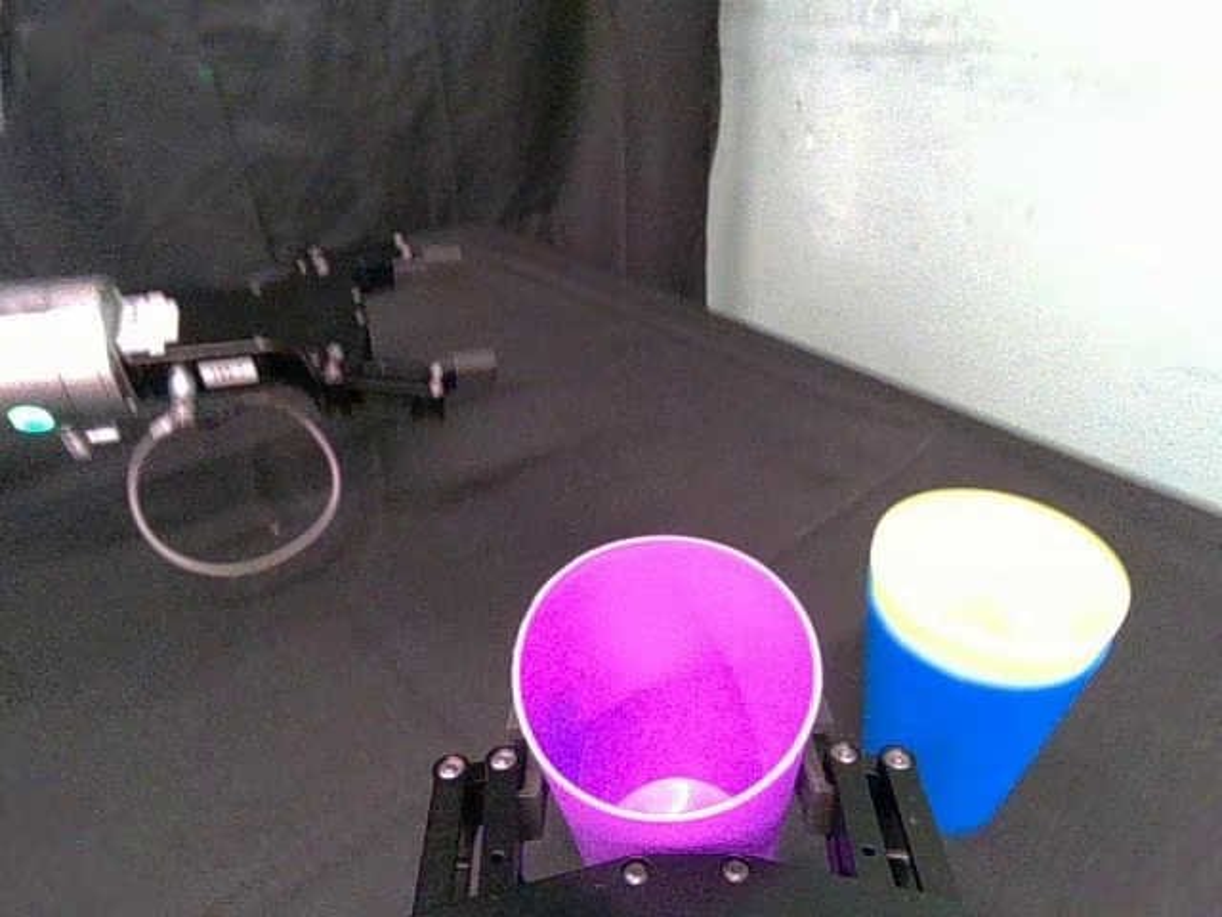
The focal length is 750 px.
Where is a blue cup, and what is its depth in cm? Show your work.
Location: (974, 734)
Edges: (867, 576), (1064, 715)
Span in pixels = sqrt((1064 - 867)^2 + (715 - 576)^2) = 241 px
True span: about 6.0 cm
Depth = focal length * true span / span in pixels = 750 * 6.0 / 241 = 18.7 cm
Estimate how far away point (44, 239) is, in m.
0.62
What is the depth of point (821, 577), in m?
0.34
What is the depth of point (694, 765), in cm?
20.5
